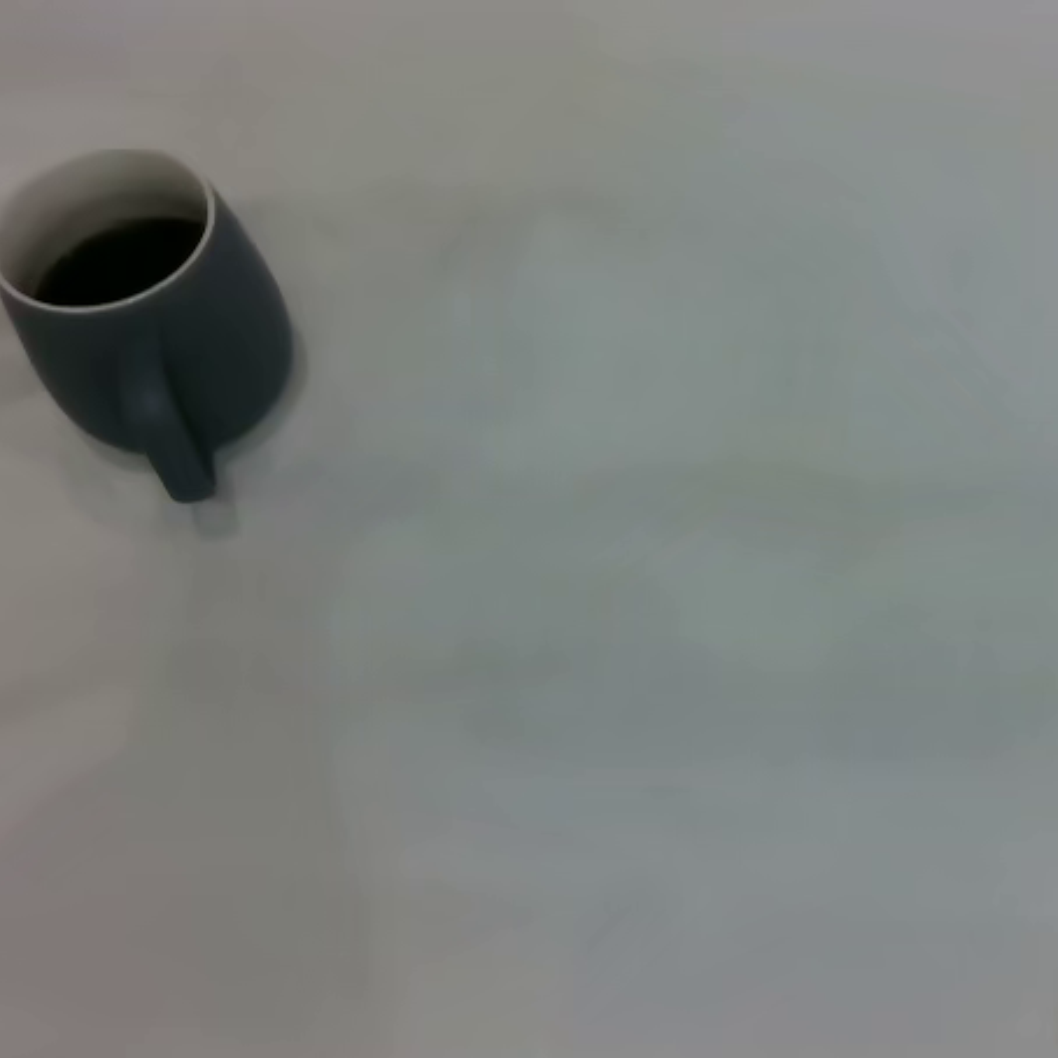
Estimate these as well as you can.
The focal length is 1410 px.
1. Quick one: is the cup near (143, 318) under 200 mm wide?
yes
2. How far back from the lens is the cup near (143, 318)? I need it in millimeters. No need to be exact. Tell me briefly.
497 mm or so.
